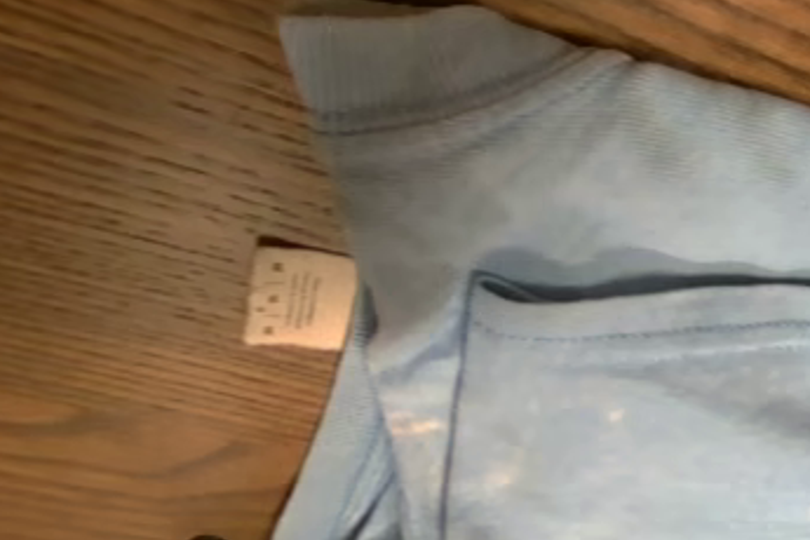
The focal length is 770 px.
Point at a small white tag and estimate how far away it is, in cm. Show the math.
Location: (301, 297)
Endpoints: (250, 294), (353, 302)
Size in pixels = sqrt((353 - 250)^2 + (302 - 294)^2) = 103 px
Physical size: about 2.3 cm
Distance from the camera = focal length * physical size / size in pixels = 770 * 2.3 / 103 = 17.2 cm
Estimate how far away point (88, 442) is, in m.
0.197
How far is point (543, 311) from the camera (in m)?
0.174
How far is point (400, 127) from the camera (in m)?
0.144
